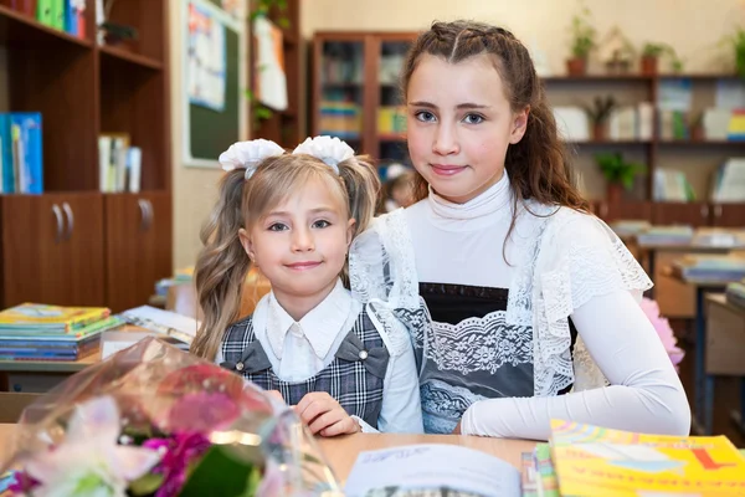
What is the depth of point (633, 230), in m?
5.637
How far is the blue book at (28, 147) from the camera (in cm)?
291.6
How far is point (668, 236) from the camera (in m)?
5.230
